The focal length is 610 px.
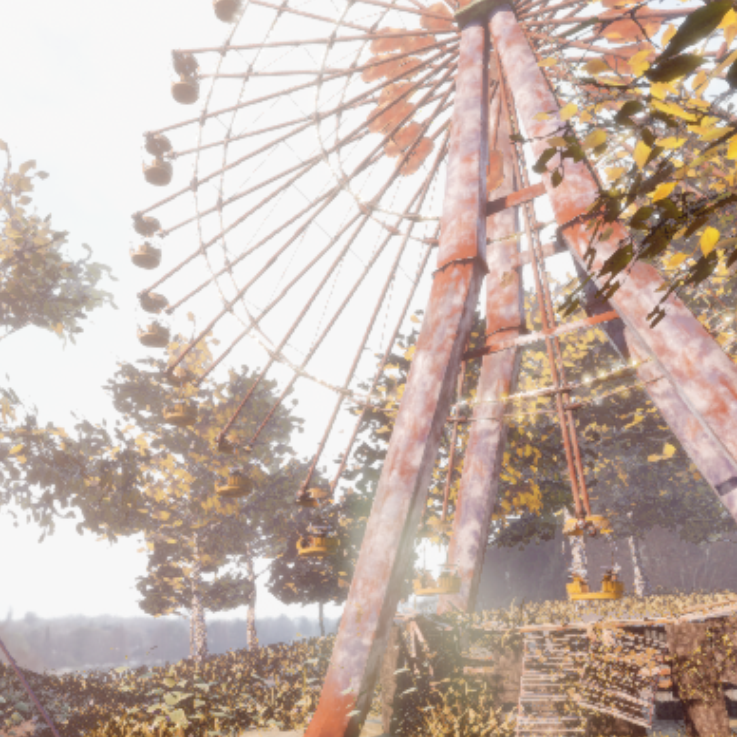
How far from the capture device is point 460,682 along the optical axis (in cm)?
1770

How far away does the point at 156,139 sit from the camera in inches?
1537

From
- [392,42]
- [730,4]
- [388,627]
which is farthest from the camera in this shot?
[392,42]

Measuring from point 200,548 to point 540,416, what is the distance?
1379 inches

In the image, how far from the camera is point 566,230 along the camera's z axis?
20281 millimetres

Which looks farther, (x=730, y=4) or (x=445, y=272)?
(x=445, y=272)

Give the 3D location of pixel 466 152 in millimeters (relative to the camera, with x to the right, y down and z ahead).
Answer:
(3556, -7693, 23865)

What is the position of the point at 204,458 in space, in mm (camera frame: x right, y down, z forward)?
(-15791, 8913, 57127)

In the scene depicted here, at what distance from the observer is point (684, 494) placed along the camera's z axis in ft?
239

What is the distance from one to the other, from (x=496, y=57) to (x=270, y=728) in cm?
2836

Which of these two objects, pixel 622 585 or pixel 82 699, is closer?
pixel 622 585

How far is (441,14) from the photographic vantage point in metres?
29.7

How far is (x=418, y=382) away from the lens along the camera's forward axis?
20.2 m

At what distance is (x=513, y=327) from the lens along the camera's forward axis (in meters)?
26.4

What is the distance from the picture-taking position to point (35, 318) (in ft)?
144

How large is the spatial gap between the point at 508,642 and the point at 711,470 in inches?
390

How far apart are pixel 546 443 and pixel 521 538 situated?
232 inches

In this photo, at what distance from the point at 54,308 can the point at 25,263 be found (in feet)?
16.2

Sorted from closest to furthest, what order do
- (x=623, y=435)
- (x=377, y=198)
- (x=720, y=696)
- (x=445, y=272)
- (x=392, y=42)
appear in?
(x=720, y=696) → (x=445, y=272) → (x=377, y=198) → (x=392, y=42) → (x=623, y=435)

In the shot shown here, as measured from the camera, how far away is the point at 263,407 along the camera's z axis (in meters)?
59.0

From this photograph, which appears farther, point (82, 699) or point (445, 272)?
point (82, 699)

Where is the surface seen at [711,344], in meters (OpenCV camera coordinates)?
(9.04, -0.49, 16.58)

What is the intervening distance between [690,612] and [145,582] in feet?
168
